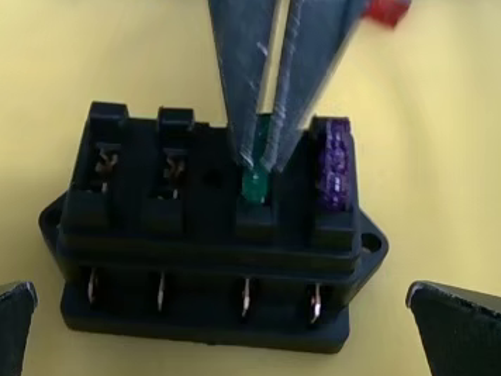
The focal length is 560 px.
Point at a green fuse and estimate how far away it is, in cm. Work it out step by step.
Position in the image: (255, 182)
Edge pixels: (254, 203), (260, 115)
Apparent size = √((260 − 254)² + (203 − 115)²) = 88 px
Real size ≈ 1.6 cm
Depth = focal length × real size ÷ apparent size = 560 × 1.6 ÷ 88 = 10.2 cm
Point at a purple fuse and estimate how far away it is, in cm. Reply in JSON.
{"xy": [332, 185], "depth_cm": 10.3}
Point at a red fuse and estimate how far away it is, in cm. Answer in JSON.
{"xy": [386, 9], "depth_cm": 17.4}
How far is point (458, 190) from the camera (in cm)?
14.0
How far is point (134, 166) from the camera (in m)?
0.116
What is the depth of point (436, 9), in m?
0.178
